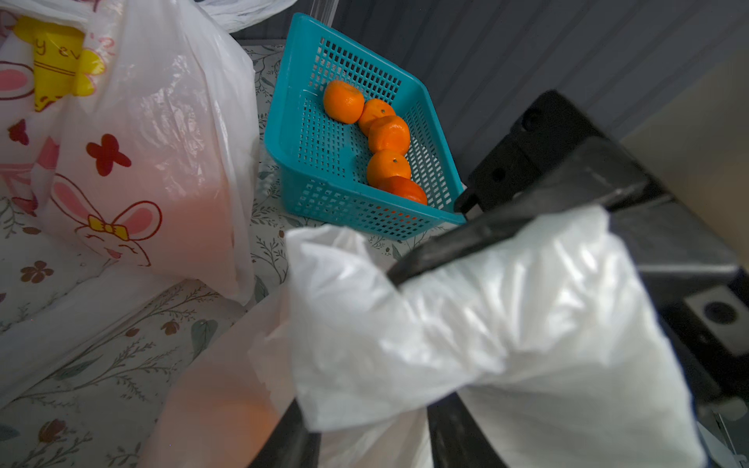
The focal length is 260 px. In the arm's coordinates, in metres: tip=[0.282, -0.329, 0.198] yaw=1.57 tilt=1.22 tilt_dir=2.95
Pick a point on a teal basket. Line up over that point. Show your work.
Teal basket: at (321, 153)
Going straight down, the gripper lands at: (374, 382)
Error right in the picture ≈ -0.013 m
Error up in the picture ≈ 0.347 m
Picture right, in the arm's axes = (cos(yaw), sin(yaw)) = (cos(1.57), sin(1.57)) = (0.001, 1.000)
Picture up, in the arm's axes = (-sin(yaw), cos(yaw)) = (-1.000, 0.001)
Move = error right × picture right + error up × picture up = -0.013 × (0.001, 1.000) + 0.347 × (-1.000, 0.001) = (-0.347, -0.013) m
New position = tip + move = (0.282, -0.329) + (-0.347, -0.013) = (-0.065, -0.342) m
Length of the move = √((-0.347)² + (-0.013)²) = 0.347 m
Already lined up (within 0.02 m)? 0.347 ≥ 0.02, so no
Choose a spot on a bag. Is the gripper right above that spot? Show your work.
Bag: at (131, 139)
Going straight down, the gripper lands at: (374, 382)
Error right in the picture ≈ -0.146 m
Error up in the picture ≈ 0.131 m
Picture right, in the arm's axes = (cos(yaw), sin(yaw)) = (cos(1.57), sin(1.57)) = (0.001, 1.000)
Picture up, in the arm's axes = (-sin(yaw), cos(yaw)) = (-1.000, 0.001)
Move = error right × picture right + error up × picture up = -0.146 × (0.001, 1.000) + 0.131 × (-1.000, 0.001) = (-0.131, -0.146) m
New position = tip + move = (0.282, -0.329) + (-0.131, -0.146) = (0.151, -0.475) m
Length of the move = √((-0.131)² + (-0.146)²) = 0.196 m
Lined up (within 0.02 m)? 0.196 ≥ 0.02, so no
